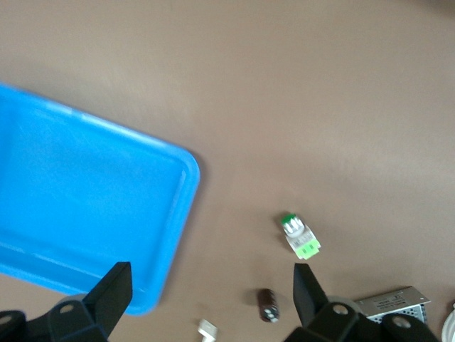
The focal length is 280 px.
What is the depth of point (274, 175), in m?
0.406
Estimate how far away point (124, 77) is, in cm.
38.4
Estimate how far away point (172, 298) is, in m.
0.437
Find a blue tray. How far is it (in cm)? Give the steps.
Position in the image: (85, 199)
Edges: (47, 287), (104, 119)
Apparent size = √((104 − 47)² + (287 − 119)²) = 177 px
True size ≈ 26.3 cm
Depth = focal length × true size ÷ apparent size = 280 × 26.3 ÷ 177 = 41.6 cm
